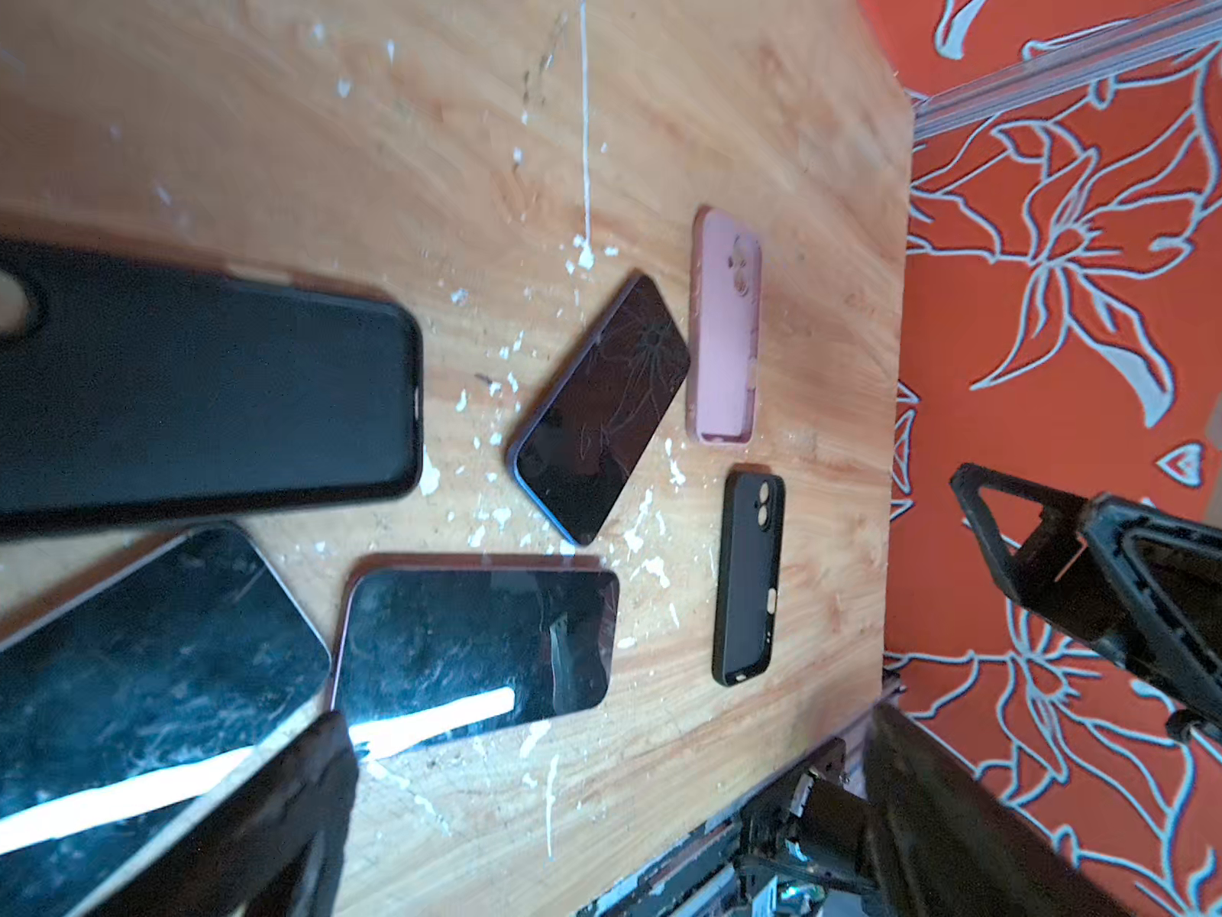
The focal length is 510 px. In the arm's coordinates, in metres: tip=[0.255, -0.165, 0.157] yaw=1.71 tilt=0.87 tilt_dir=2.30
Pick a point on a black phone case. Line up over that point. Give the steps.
Black phone case: pixel (748, 542)
Where the gripper would land: (327, 577)
Gap right in the image ≈ 0.304 m
Gap up in the image ≈ -0.031 m (as if seen from straight overhead; perspective puts the point's pixel above the landing spot)
Image right, in the arm's axes = (cos(yaw), sin(yaw)) = (cos(1.71), sin(1.71)) = (-0.139, 0.990)
Image up, in the arm's axes = (-sin(yaw), cos(yaw)) = (-0.990, -0.139)
Move = gap right × image right + gap up × image up = 0.304 × (-0.139, 0.990) + (-0.031) × (-0.990, -0.139) = (-0.012, 0.305) m
Goal = tip + move = (0.255, -0.165) + (-0.012, 0.305) = (0.243, 0.140) m
Length of the move = √((-0.012)² + 0.305²) = 0.305 m
Already lined up (within 0.02 m)? 0.305 ≥ 0.02, so no
